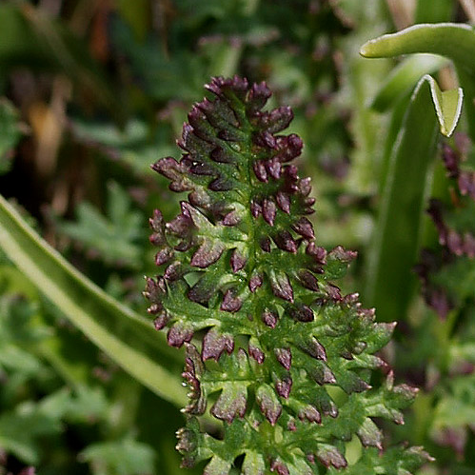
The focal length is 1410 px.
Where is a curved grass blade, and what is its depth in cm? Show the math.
Position in the image: (406, 199)
Opposite edges: (380, 317), (431, 77)
Apparent span = sqrt((431 - 380)^2 + (317 - 77)^2) = 245 px
Real span ≈ 3.2 cm
Depth = focal length * real span / apparent span = 1410 * 3.2 / 245 = 18.4 cm
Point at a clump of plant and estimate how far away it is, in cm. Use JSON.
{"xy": [284, 405], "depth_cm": 14.6}
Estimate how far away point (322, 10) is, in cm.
20.2
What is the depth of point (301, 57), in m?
0.20
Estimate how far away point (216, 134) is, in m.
0.14
